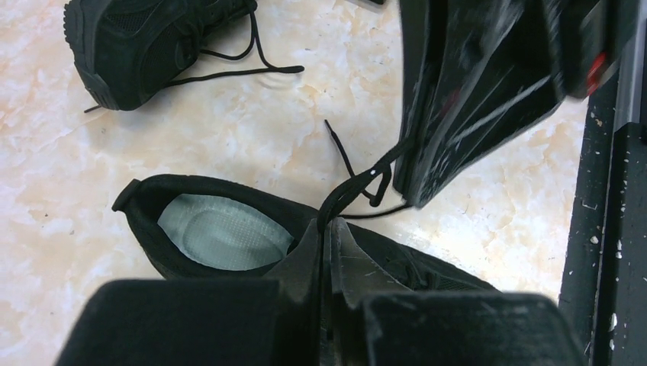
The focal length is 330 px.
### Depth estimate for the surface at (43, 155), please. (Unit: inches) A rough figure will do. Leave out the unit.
12

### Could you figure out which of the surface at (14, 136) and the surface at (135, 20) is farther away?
surface at (14, 136)

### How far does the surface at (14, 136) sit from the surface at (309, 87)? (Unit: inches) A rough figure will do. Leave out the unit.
11

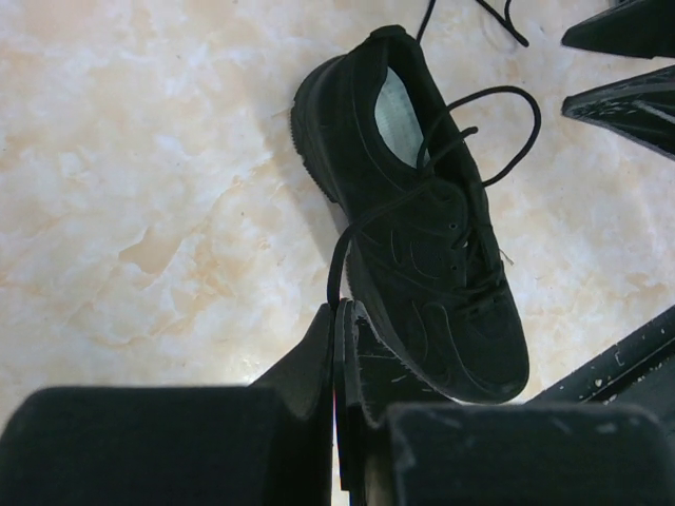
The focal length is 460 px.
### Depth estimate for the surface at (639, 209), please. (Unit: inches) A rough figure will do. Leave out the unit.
18

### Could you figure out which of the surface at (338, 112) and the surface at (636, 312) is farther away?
surface at (636, 312)

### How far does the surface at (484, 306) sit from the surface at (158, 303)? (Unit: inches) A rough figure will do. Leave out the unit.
9

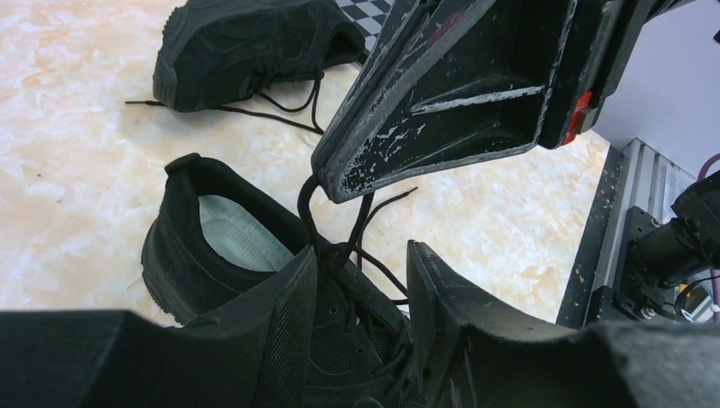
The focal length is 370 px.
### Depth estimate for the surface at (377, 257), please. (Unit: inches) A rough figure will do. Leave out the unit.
14

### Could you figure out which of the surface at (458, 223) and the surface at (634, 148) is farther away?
surface at (634, 148)

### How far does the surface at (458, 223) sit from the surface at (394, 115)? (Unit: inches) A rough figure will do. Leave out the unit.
12

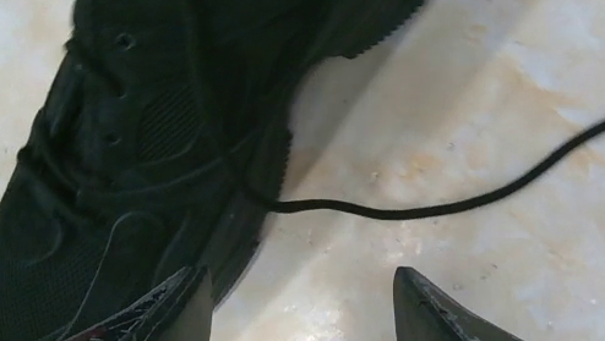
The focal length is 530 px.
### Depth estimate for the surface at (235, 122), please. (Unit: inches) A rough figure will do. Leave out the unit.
7

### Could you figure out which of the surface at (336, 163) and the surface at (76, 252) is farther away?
surface at (336, 163)

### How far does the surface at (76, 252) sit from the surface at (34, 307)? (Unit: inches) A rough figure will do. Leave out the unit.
1

